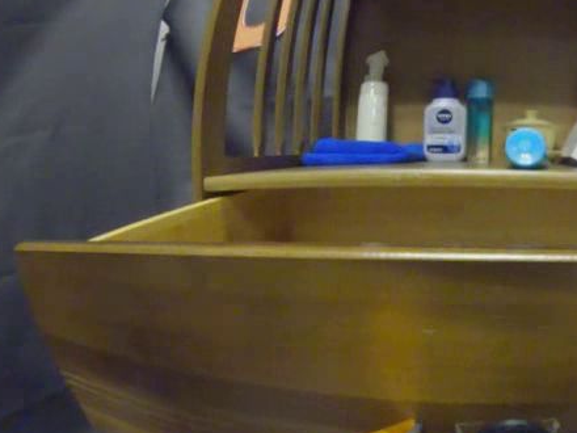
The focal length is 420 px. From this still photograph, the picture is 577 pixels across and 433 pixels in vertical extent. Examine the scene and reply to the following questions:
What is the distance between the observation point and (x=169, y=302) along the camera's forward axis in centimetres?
16.1

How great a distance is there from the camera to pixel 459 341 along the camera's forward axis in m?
0.111

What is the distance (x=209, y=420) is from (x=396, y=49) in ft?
2.081

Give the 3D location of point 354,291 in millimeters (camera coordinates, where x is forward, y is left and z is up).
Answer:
(122, -19, -25)

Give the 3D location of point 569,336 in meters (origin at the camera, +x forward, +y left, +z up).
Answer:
(0.095, -0.077, -0.040)

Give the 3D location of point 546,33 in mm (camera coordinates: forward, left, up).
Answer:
(509, -347, 343)

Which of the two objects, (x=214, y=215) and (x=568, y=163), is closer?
(x=214, y=215)

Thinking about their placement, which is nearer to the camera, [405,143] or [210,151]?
[210,151]

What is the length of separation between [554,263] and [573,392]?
5.2 cm

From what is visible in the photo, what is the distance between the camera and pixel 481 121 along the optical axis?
0.554m

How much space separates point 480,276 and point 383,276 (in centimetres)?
2.8

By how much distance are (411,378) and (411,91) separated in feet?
1.933

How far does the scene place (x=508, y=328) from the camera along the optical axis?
0.338 ft

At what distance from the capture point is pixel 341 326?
0.127m

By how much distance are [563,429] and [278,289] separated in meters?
0.109

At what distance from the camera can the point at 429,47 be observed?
0.597m

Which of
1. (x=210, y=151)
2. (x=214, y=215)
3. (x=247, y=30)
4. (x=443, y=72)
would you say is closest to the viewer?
(x=214, y=215)

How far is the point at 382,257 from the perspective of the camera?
0.116 meters

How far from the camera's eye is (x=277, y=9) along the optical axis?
445 mm

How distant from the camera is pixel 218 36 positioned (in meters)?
0.359

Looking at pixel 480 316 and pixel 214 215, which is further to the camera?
pixel 214 215

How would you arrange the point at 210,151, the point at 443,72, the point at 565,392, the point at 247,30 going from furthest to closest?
the point at 247,30 > the point at 443,72 > the point at 210,151 > the point at 565,392

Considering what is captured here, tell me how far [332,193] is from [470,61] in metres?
0.369
